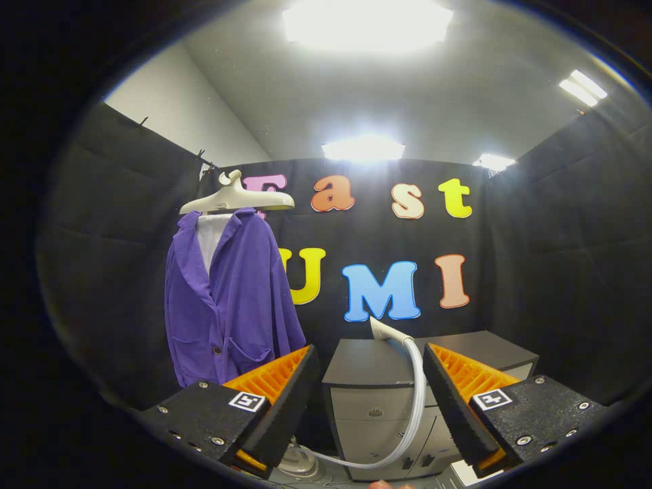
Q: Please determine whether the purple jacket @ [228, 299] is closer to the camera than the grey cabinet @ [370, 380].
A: No.
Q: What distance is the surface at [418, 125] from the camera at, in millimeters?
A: 2520 millimeters or so.
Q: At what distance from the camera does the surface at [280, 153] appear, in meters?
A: About 3.72 meters from the camera.
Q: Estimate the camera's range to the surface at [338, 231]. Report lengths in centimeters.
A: Roughly 110 centimeters from the viewpoint.
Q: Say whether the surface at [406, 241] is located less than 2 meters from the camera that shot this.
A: Yes.
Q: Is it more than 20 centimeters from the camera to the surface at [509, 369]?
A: Yes.
